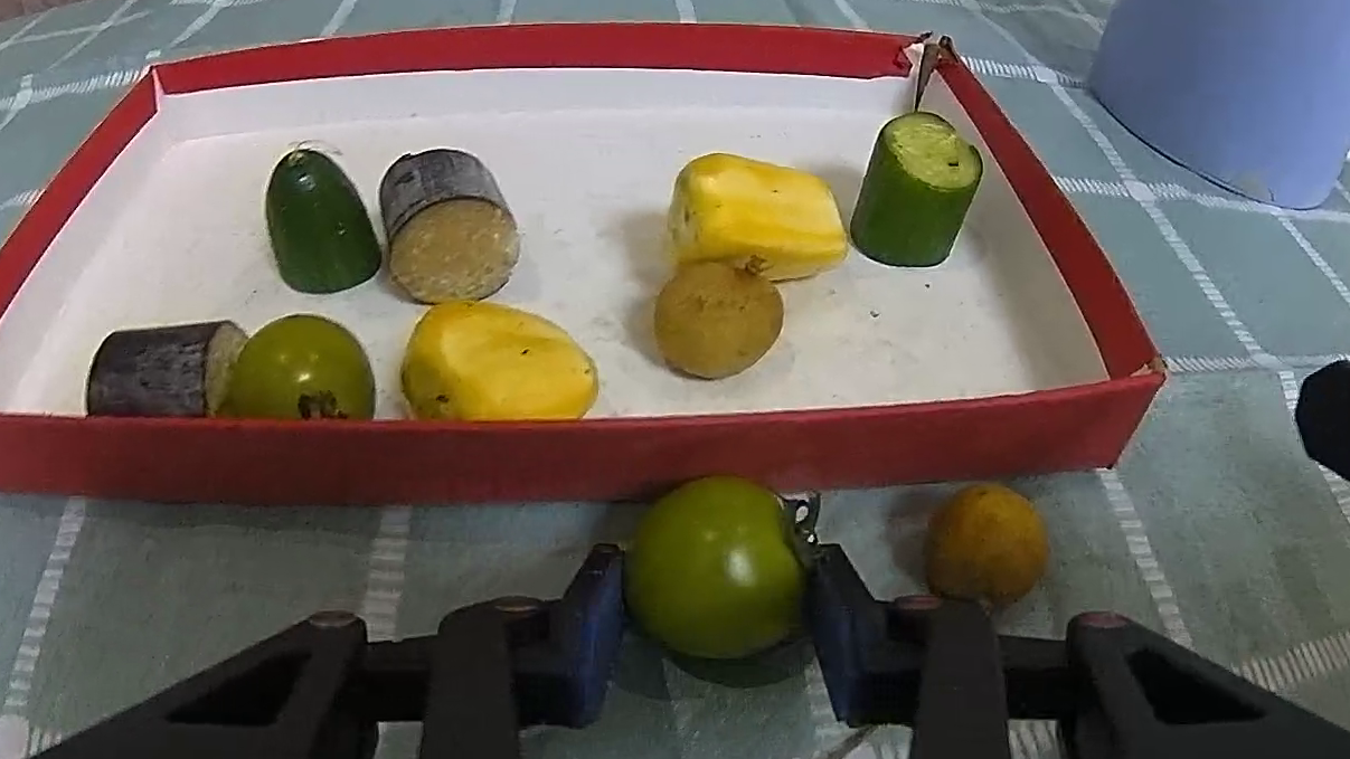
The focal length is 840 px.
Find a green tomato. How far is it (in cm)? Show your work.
Position in the image: (716, 567)
Edges: (715, 476), (715, 662)
Size in pixels = 662 - 476 = 186 px
True size: about 3.1 cm
Depth = focal length * true size / size in pixels = 840 * 3.1 / 186 = 14.0 cm
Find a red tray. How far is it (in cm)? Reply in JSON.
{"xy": [546, 455], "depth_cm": 16.2}
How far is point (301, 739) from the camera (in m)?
0.068
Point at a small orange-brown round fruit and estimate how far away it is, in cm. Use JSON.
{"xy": [984, 544], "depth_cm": 16.3}
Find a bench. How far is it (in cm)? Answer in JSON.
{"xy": [110, 606], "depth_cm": 14.8}
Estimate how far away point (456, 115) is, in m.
0.297
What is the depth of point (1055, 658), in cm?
9.1
